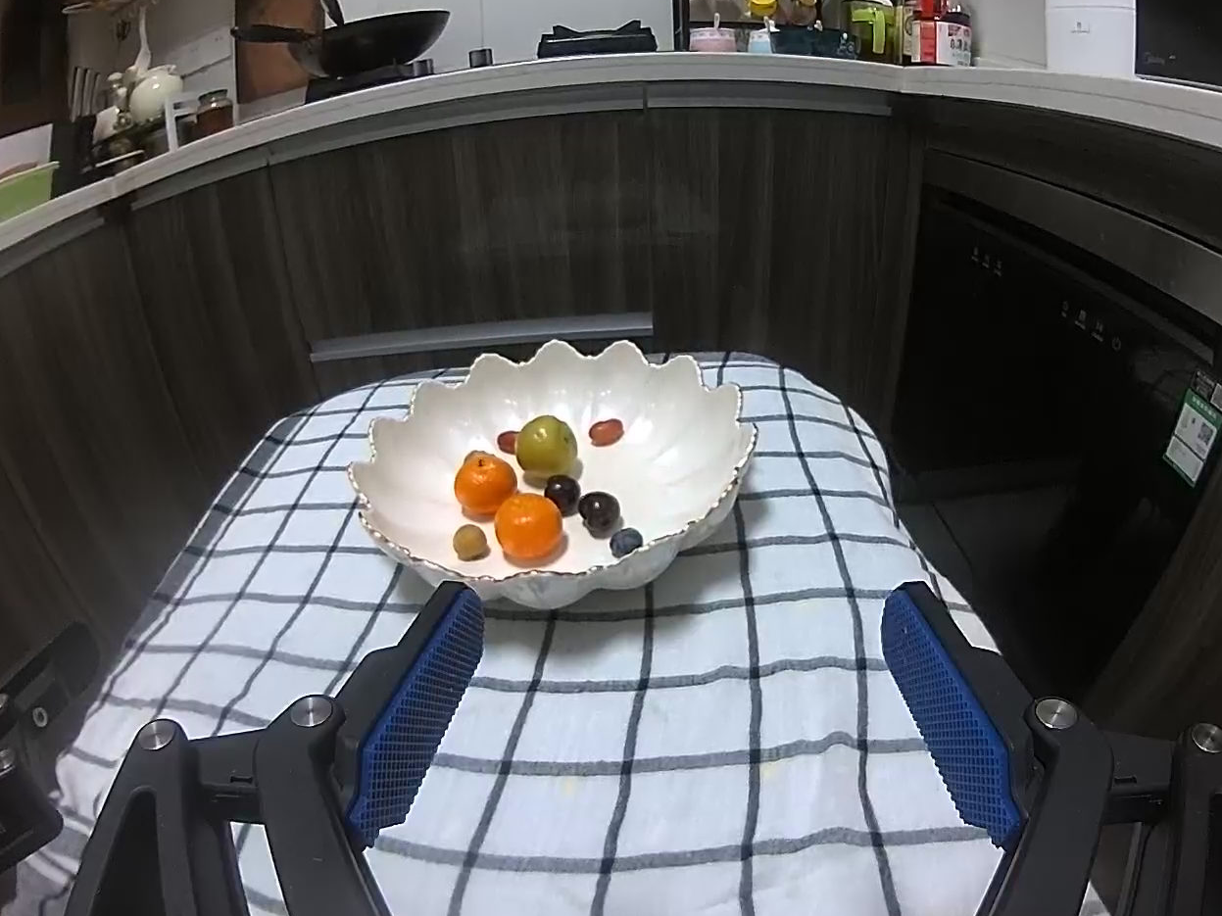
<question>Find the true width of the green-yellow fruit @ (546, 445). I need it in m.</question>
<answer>0.046 metres</answer>
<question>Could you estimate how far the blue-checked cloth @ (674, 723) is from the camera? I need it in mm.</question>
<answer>280 millimetres</answer>
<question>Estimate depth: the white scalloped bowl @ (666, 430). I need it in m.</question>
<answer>0.487 metres</answer>
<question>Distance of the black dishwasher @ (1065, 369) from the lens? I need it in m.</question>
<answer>0.523 metres</answer>
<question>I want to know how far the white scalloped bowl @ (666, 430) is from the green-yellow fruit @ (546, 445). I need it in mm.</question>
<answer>102 millimetres</answer>
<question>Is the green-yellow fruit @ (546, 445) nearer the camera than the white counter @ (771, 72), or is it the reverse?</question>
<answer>the green-yellow fruit</answer>
